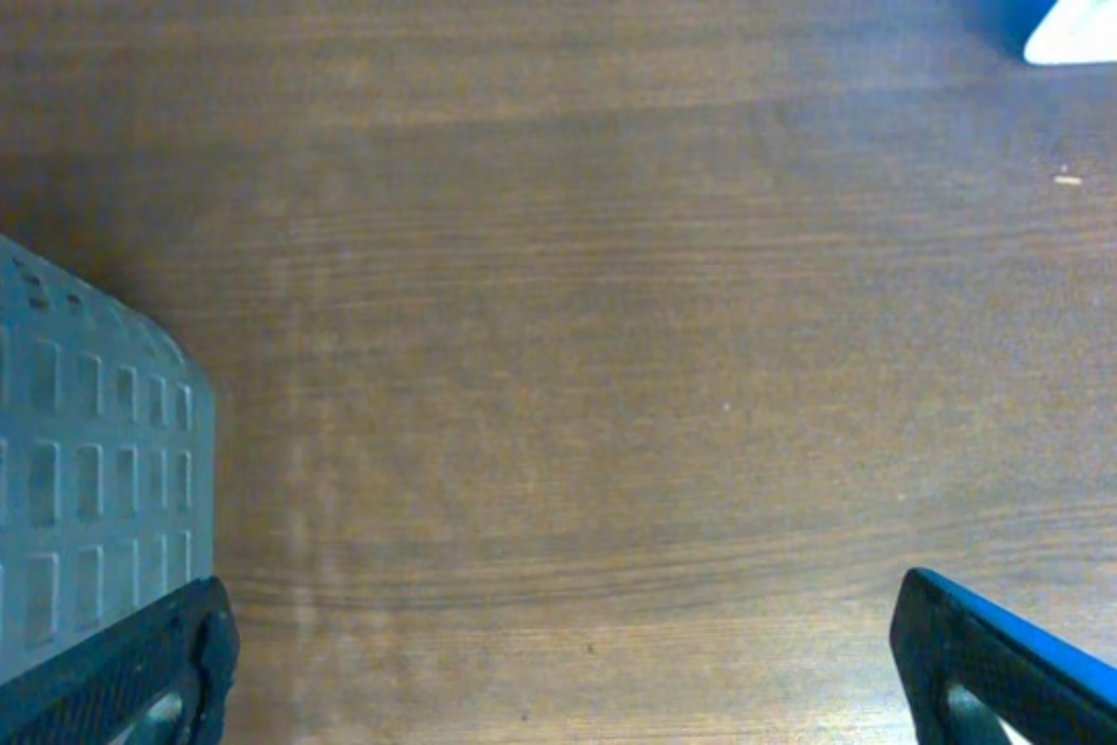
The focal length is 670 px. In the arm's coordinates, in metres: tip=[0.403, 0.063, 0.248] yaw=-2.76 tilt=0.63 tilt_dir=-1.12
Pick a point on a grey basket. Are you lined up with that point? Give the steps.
Grey basket: pixel (58, 396)
Going straight down, the gripper lands at: (592, 526)
Error right in the picture ~ -0.176 m
Error up in the picture ~ 0.046 m
Picture right, in the arm's axes = (cos(yaw), sin(yaw)) = (cos(-2.76), sin(-2.76)) = (-0.928, -0.372)
Picture up, in the arm's axes = (-sin(yaw), cos(yaw)) = (0.372, -0.928)
Move = error right * picture right + error up * picture up = -0.176 * (-0.928, -0.372) + 0.046 * (0.372, -0.928) = (0.180, 0.023) m
New position = tip + move = (0.403, 0.063) + (0.180, 0.023) = (0.583, 0.086) m
Distance to move = sqrt(0.180**2 + 0.023**2) = 0.181 m
Lined up (within 0.02 m)? 0.181 >= 0.02, so no
